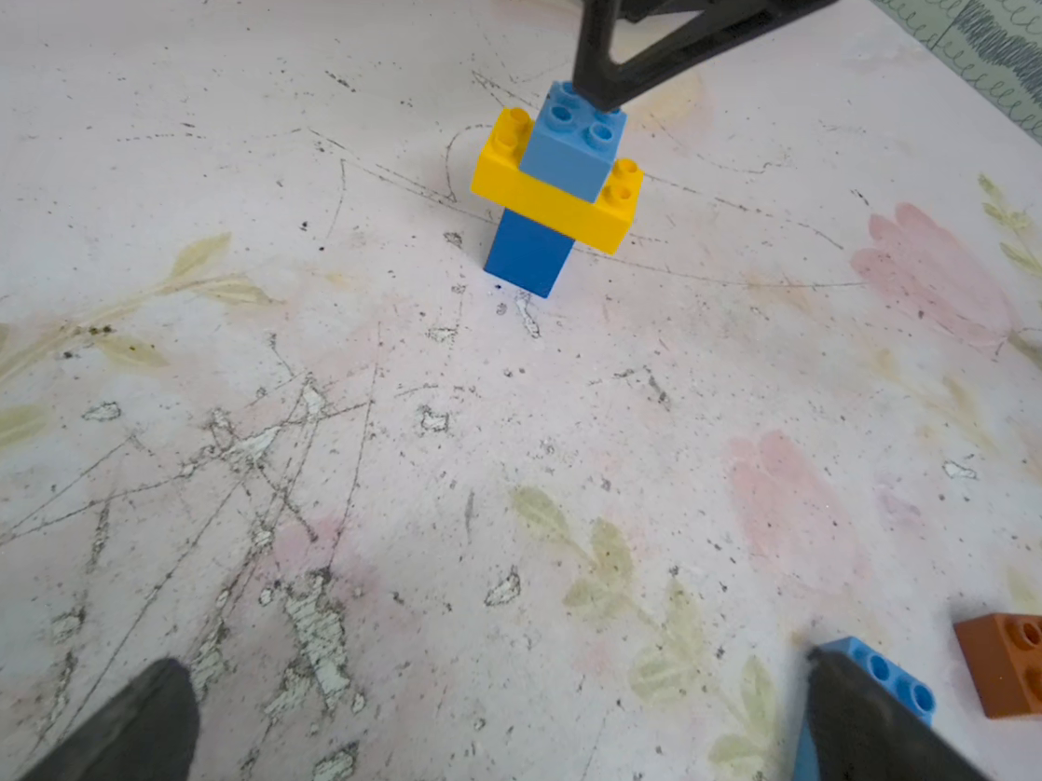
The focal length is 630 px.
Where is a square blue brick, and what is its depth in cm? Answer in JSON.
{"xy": [571, 153], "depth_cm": 22.8}
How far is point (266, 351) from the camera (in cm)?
23.7
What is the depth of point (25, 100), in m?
0.27
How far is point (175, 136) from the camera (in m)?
0.28
